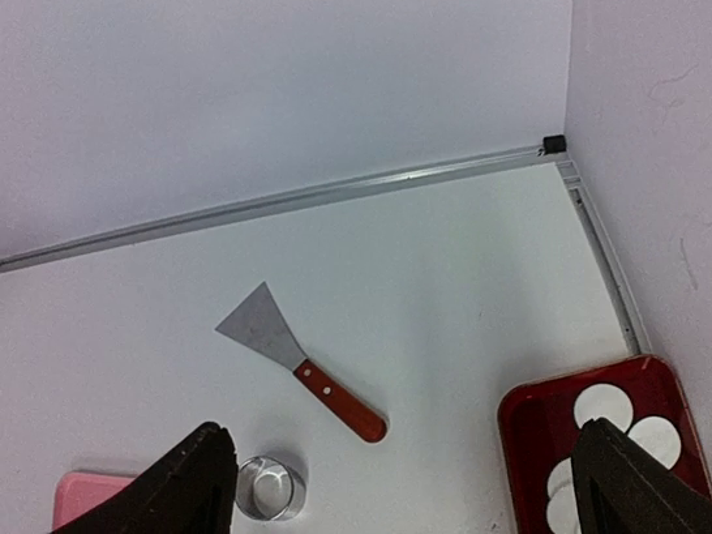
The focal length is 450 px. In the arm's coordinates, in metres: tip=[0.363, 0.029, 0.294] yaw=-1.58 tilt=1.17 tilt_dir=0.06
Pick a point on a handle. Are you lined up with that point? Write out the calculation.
Handle: pixel (329, 391)
Going straight down, the gripper lands at: (468, 512)
Offset right in the image ≈ -0.127 m
Offset up in the image ≈ 0.118 m
Image right, in the arm's axes = (cos(yaw), sin(yaw)) = (cos(-1.58), sin(-1.58)) = (-0.009, -1.000)
Image up, in the arm's axes = (-sin(yaw), cos(yaw)) = (1.000, -0.009)
Move = offset right × image right + offset up × image up = -0.127 × (-0.009, -1.000) + 0.118 × (1.000, -0.009) = (0.119, 0.126) m
New position = tip + move = (0.363, 0.029) + (0.119, 0.126) = (0.482, 0.155) m
Length of the move = √(0.119² + 0.126²) = 0.173 m
Lined up (within 0.02 m)? 0.173 ≥ 0.02, so no
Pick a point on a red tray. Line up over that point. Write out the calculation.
Red tray: pixel (540, 432)
Going straight down, the gripper lands at: (468, 512)
Offset right in the image ≈ 0.067 m
Offset up in the image ≈ 0.066 m
Image right, in the arm's axes = (cos(yaw), sin(yaw)) = (cos(-1.58), sin(-1.58)) = (-0.009, -1.000)
Image up, in the arm's axes = (-sin(yaw), cos(yaw)) = (1.000, -0.009)
Move = offset right × image right + offset up × image up = 0.067 × (-0.009, -1.000) + 0.066 × (1.000, -0.009) = (0.065, -0.068) m
New position = tip + move = (0.363, 0.029) + (0.065, -0.068) = (0.428, -0.039) m
Length of the move = √(0.065² + (-0.068)²) = 0.094 m
Lined up before moving (within 0.02 m)? 0.094 ≥ 0.02, so no
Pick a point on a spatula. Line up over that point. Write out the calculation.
Spatula: pixel (256, 324)
Going straight down, the gripper lands at: (468, 512)
Offset right in the image ≈ -0.226 m
Offset up in the image ≈ 0.202 m
Image right, in the arm's axes = (cos(yaw), sin(yaw)) = (cos(-1.58), sin(-1.58)) = (-0.009, -1.000)
Image up, in the arm's axes = (-sin(yaw), cos(yaw)) = (1.000, -0.009)
Move = offset right × image right + offset up × image up = -0.226 × (-0.009, -1.000) + 0.202 × (1.000, -0.009) = (0.204, 0.224) m
New position = tip + move = (0.363, 0.029) + (0.204, 0.224) = (0.567, 0.253) m
Length of the move = √(0.204² + 0.224²) = 0.303 m
Lined up before moving (within 0.02 m)? 0.303 ≥ 0.02, so no
